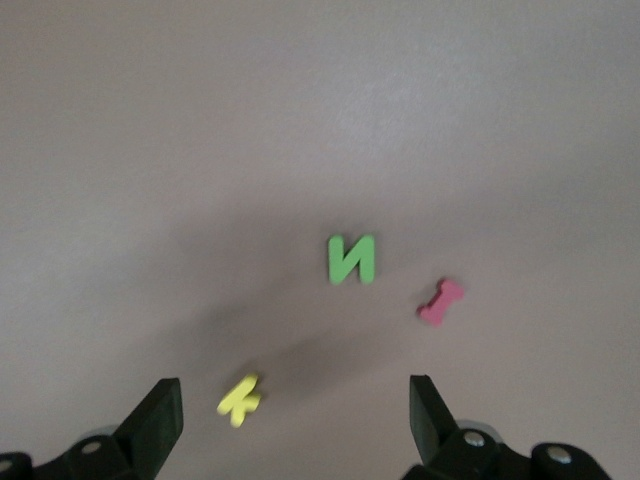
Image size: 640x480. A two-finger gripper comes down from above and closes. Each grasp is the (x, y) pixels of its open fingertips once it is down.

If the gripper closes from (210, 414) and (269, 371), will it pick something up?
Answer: Yes

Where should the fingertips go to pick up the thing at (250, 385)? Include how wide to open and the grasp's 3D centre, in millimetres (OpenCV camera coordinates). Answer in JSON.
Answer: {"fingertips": [[221, 377], [265, 416]], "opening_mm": 44, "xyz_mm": [-57, 113, 280]}

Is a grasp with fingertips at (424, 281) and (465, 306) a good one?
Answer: Yes

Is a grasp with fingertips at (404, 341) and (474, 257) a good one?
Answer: Yes

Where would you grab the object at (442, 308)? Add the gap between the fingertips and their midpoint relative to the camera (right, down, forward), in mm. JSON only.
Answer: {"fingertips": [[409, 340], [470, 258]], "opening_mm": 71, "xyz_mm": [81, 40, 267]}

